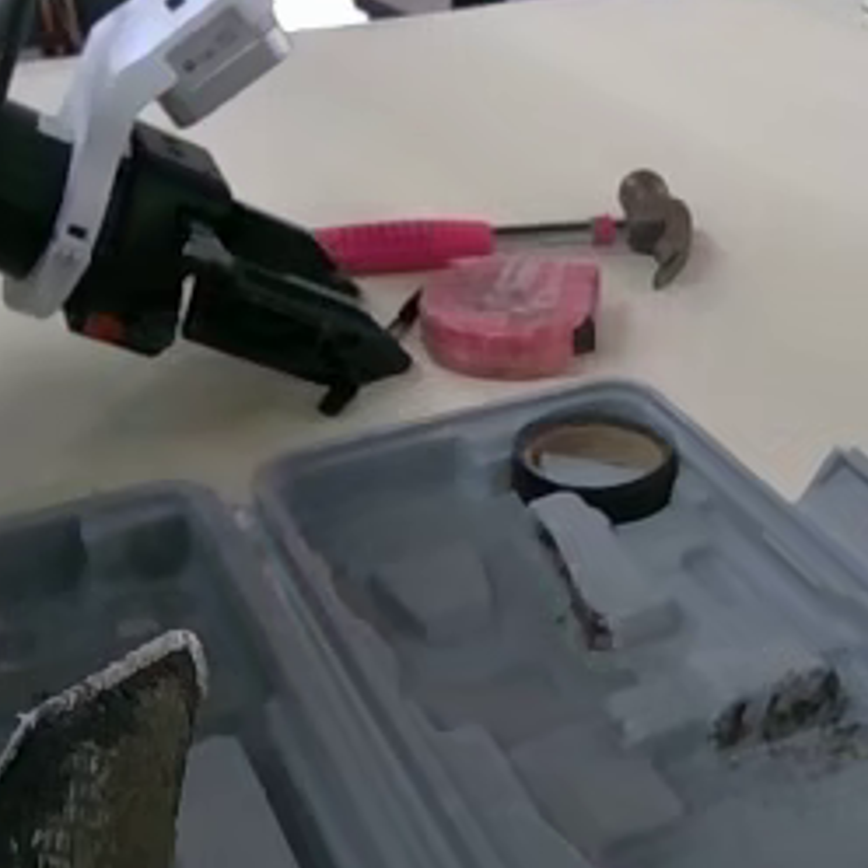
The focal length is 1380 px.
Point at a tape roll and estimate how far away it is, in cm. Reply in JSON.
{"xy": [614, 460], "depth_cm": 37.4}
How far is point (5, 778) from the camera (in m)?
0.069
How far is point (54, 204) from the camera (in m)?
0.379
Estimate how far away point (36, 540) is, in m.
0.329
